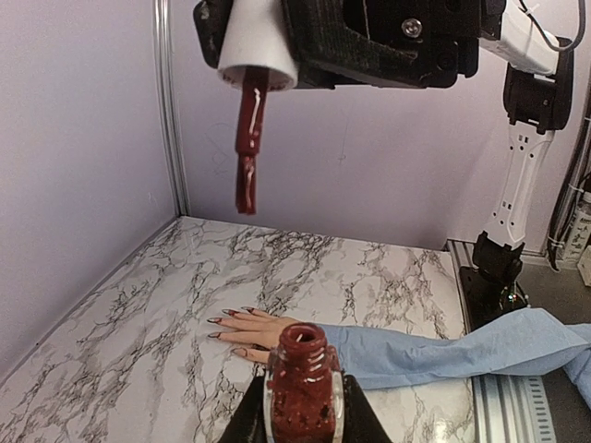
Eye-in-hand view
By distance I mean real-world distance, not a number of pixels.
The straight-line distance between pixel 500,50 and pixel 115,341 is 66.9 centimetres.
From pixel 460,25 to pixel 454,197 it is 64.3 centimetres.
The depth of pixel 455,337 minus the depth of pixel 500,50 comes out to 20.5 centimetres.
